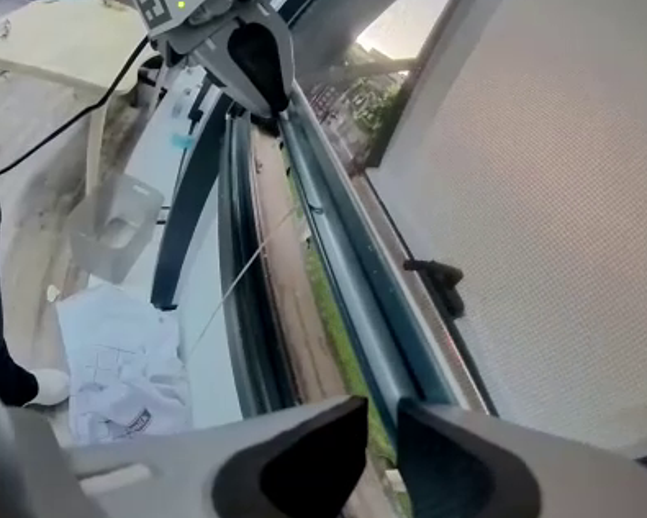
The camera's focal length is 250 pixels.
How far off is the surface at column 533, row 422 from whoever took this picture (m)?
Somewhere near 0.252 meters.
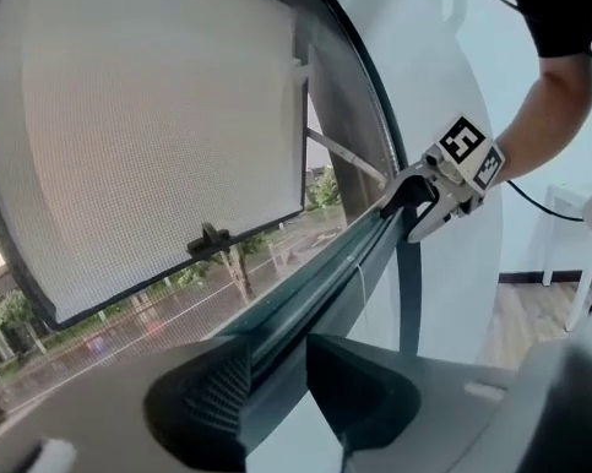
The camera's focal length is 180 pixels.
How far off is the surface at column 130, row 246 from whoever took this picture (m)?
Somewhere near 0.295 meters.
